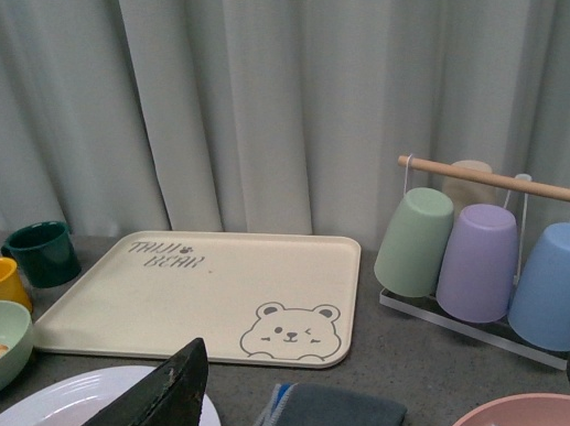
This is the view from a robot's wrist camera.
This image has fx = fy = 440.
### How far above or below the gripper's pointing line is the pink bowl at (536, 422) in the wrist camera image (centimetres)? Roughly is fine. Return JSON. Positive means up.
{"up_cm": -19}

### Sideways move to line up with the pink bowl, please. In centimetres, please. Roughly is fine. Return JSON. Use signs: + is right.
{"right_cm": 13}

